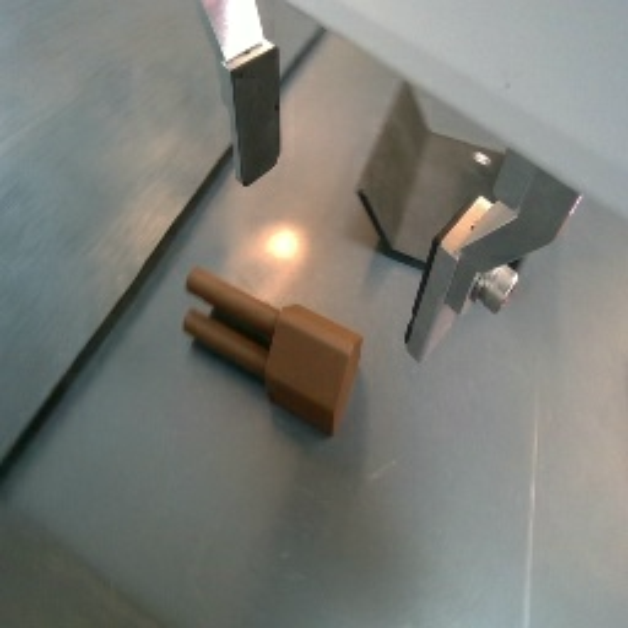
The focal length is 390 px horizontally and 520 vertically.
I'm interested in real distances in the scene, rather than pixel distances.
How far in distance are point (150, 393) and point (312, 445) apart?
0.096 m

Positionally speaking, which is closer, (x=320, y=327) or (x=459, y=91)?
(x=459, y=91)

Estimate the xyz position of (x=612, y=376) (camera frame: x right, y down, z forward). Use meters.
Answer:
(0.180, 0.027, 0.224)

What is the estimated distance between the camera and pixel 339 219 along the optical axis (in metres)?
0.288

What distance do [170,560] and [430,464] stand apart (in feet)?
0.436

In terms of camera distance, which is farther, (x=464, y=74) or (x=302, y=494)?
(x=302, y=494)

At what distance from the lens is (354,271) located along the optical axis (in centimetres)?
26.4

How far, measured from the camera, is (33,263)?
0.212 metres

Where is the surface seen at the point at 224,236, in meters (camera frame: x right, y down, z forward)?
(-0.060, -0.044, 0.281)

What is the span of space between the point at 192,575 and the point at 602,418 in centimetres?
22.5

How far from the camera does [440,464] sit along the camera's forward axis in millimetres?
200

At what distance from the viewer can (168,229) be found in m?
0.269

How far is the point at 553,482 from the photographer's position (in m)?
0.195

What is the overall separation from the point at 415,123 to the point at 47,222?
0.269 m

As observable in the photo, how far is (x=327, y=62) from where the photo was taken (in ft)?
1.324

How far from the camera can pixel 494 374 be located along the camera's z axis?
225mm

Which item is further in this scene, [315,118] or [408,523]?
[315,118]

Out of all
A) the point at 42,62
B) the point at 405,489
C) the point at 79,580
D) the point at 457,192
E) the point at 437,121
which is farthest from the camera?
the point at 437,121

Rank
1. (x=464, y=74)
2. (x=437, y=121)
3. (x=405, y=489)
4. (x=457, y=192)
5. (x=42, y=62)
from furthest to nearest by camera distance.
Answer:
(x=437, y=121)
(x=457, y=192)
(x=42, y=62)
(x=405, y=489)
(x=464, y=74)

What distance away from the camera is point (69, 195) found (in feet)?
0.757

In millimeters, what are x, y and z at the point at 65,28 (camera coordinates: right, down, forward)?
(-156, -140, 245)

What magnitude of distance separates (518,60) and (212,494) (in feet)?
0.602

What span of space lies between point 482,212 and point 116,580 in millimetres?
189
